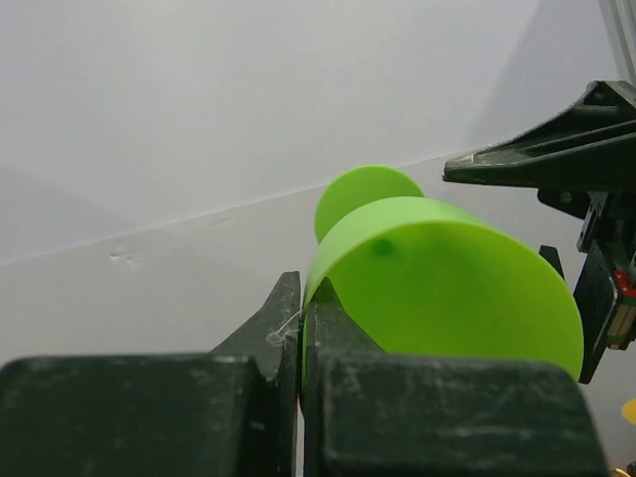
- Estimate depth: the point at (373, 114). (in m)
- about 0.592 m
- Say how far the point at (137, 226) is from the point at (528, 259). (in m)
- about 0.464 m
- From where this photo was taken, how far away is the point at (29, 208) in m?
- about 0.471 m
- What's the depth of the point at (353, 376) in this frame in m?
- about 0.035 m
- Which is the closer of the two, the point at (499, 218) or the point at (137, 226)?
- the point at (137, 226)
- Say which is more distant from the camera: the point at (368, 198) or the point at (528, 259).
- the point at (368, 198)
